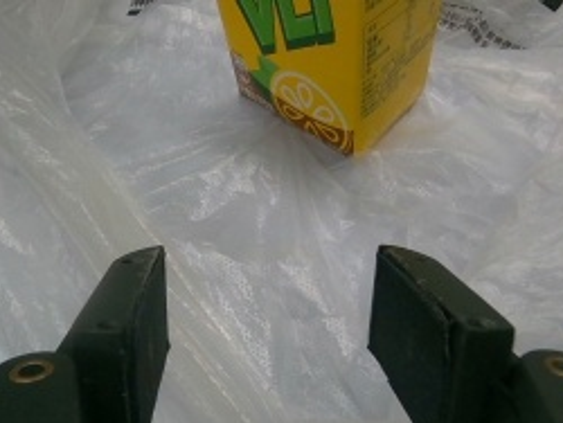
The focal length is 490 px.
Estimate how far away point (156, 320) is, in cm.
9.5
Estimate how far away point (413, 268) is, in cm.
8.9
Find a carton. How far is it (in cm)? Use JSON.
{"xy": [327, 61], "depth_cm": 14.7}
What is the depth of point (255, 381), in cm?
15.1
